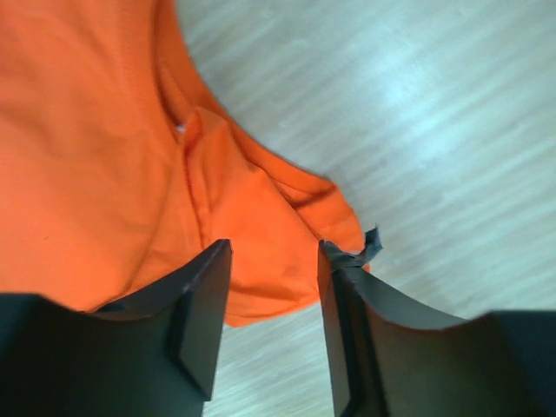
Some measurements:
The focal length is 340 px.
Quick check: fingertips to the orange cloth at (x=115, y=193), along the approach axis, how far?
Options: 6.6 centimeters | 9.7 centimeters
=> 9.7 centimeters
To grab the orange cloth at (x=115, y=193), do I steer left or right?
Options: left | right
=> left
